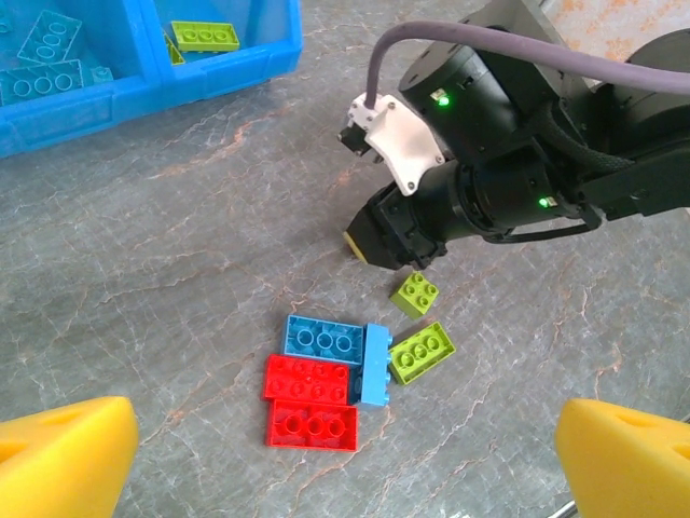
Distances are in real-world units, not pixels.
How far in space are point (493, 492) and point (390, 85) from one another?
0.459 meters

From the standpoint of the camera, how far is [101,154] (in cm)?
36.2

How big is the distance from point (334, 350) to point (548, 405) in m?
0.227

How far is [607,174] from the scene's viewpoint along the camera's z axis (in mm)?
200

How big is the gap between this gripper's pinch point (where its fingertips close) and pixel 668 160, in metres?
0.182

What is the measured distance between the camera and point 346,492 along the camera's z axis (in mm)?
313

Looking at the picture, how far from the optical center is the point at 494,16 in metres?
0.199

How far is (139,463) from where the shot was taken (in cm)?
27.8

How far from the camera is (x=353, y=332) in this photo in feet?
1.163

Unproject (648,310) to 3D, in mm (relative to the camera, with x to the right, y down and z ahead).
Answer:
(381, 62, 519)

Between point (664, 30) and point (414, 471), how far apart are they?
786 millimetres

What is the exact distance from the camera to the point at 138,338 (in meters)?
0.310

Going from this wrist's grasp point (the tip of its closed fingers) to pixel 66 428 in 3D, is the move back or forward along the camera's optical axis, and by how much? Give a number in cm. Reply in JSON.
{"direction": "back", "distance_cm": 2.0}

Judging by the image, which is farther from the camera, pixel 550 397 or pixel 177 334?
pixel 550 397

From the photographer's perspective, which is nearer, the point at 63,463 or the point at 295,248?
the point at 63,463

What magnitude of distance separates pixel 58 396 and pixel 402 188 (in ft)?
0.895

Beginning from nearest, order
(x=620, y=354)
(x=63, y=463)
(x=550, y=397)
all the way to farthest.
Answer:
(x=63, y=463) < (x=550, y=397) < (x=620, y=354)

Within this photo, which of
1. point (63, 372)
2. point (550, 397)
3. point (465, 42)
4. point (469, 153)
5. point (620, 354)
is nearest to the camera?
point (465, 42)

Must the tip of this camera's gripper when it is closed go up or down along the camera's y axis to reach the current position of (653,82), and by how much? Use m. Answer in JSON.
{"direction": "up", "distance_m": 0.104}

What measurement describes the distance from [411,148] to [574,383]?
306 mm

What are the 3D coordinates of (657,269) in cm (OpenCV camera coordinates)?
(42.4, 1.2, 56.1)

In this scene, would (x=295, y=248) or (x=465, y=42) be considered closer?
(x=465, y=42)

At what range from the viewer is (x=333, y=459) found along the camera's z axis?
1.051 ft

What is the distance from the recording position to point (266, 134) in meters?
0.434

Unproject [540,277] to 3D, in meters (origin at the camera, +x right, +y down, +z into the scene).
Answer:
(0.228, 0.020, 0.479)

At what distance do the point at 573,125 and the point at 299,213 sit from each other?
0.254m

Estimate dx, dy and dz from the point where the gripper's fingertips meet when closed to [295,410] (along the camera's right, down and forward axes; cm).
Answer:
(-3.3, 7.6, 21.8)
